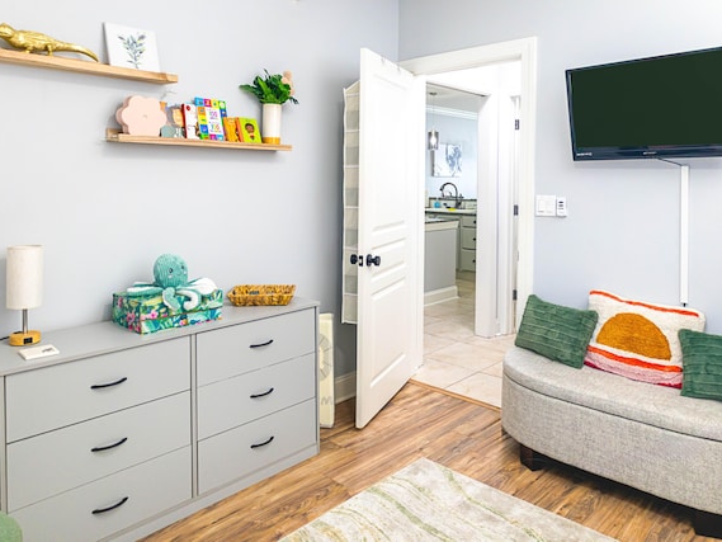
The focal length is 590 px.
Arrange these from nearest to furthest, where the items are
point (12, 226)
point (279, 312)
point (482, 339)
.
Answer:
point (12, 226) < point (279, 312) < point (482, 339)

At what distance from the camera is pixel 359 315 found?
322 cm

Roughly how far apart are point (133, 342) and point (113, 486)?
53 centimetres

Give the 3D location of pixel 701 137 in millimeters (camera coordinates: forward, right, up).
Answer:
(2552, 1464, 574)

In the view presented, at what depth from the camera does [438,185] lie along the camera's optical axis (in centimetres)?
981

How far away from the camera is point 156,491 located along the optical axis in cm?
231

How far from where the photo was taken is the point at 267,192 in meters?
3.15

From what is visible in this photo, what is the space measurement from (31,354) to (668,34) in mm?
2995

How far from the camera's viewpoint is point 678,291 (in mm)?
2804

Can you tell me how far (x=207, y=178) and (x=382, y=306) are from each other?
1239 mm

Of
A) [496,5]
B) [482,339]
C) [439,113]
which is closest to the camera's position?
[496,5]

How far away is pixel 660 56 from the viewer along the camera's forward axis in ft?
8.54

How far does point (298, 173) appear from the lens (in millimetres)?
3320

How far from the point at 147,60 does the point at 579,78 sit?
78.2 inches

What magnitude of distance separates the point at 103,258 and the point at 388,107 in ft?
5.82

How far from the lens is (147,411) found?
89.2 inches

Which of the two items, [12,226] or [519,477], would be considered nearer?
[12,226]

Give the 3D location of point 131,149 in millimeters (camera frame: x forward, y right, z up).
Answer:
(2556, -991, 526)

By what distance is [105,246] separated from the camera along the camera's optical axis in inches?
98.7

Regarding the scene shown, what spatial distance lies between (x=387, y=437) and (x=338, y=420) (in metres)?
0.35

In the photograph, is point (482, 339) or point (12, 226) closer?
point (12, 226)

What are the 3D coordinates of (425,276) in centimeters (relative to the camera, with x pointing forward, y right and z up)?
(656, 72, -6)
